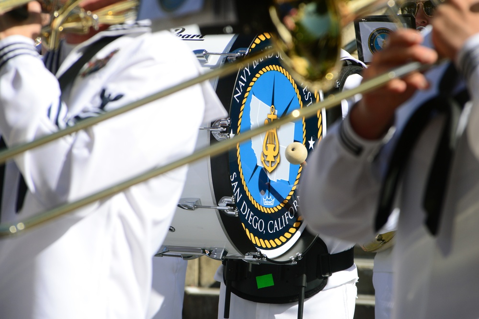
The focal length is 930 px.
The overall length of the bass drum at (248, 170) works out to 56 centimetres.
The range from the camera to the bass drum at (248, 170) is 233 centimetres.
